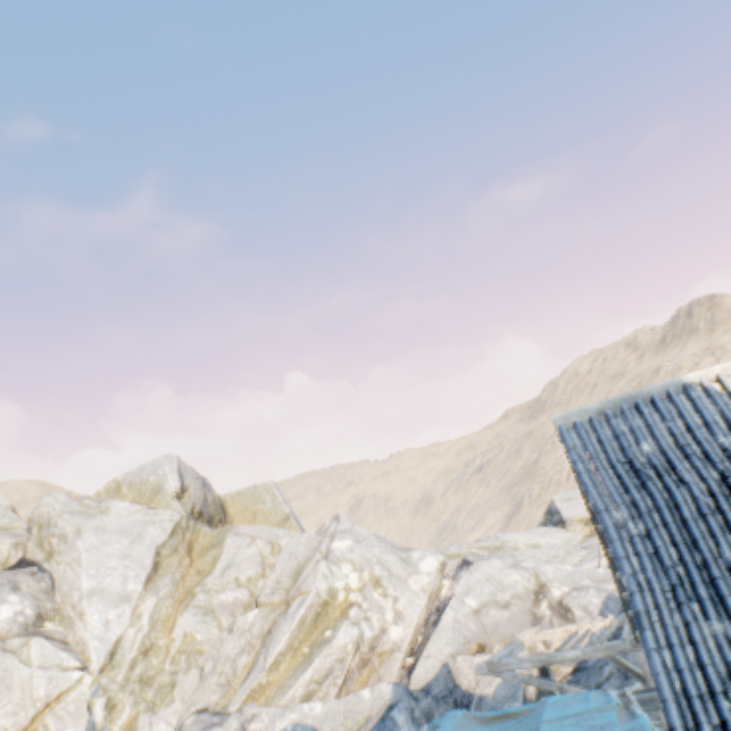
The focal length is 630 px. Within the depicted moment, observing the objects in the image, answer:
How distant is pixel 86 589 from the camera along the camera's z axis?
2398cm

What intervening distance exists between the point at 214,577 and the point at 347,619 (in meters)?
7.40

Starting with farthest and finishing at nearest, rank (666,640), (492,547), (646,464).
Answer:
(492,547), (646,464), (666,640)

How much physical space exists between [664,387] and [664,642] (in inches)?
125

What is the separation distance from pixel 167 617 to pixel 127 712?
3.61m

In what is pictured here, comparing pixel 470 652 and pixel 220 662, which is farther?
pixel 220 662

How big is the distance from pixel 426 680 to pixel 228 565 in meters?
10.4

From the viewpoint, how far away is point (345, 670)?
781 inches

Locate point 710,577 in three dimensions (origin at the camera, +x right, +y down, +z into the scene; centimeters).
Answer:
(307, 189, 604)

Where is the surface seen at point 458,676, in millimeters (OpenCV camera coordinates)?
(2622, 9044, 19299)

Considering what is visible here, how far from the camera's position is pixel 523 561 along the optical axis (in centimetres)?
2247

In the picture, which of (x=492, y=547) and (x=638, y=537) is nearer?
(x=638, y=537)

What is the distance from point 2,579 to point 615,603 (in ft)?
72.7

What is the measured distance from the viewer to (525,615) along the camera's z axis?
20.8 m

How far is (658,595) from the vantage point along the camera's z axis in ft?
19.8

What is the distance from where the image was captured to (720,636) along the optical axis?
554 centimetres

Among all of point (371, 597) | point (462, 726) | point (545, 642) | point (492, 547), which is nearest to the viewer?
point (462, 726)

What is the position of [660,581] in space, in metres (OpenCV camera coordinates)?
(2.70, 1.98, 6.19)

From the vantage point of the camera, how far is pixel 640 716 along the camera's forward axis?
7.29m

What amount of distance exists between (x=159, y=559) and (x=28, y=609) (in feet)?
16.4

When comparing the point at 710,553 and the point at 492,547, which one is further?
the point at 492,547

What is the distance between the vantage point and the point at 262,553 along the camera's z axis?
27.2 meters

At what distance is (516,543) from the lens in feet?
98.4
